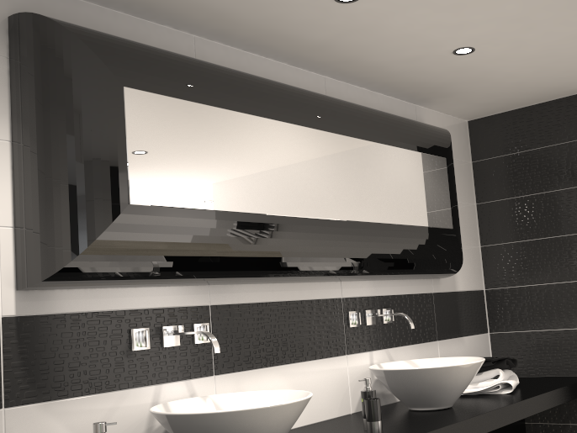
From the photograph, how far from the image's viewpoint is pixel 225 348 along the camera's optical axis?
3027 millimetres

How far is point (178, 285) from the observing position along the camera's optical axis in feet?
9.39

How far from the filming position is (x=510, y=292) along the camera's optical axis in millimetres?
4616

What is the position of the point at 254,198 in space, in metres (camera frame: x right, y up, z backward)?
(-0.13, 0.07, -2.90)

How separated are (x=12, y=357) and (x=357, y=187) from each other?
5.49ft

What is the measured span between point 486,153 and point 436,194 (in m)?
1.03

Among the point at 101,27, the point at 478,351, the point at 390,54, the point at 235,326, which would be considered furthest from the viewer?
the point at 478,351

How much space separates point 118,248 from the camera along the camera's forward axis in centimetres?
244

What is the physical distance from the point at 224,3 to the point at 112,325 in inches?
49.8

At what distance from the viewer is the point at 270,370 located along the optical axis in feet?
10.5

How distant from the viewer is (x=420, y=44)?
341 centimetres

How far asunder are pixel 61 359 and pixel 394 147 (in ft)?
6.34

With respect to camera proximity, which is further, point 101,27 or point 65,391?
point 101,27

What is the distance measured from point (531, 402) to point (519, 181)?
1574 mm

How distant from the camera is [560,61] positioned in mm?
3785

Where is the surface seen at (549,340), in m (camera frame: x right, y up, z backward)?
(1.59, -0.76, -4.43)

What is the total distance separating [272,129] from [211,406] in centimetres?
111

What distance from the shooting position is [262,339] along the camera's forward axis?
3185mm

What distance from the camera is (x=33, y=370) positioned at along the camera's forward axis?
2.41m

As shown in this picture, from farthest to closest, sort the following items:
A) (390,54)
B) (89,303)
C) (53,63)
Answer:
1. (390,54)
2. (89,303)
3. (53,63)

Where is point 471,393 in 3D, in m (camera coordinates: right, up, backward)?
(0.96, -0.92, -3.83)

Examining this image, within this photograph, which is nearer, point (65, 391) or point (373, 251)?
point (65, 391)

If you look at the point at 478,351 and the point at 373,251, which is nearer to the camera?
the point at 373,251
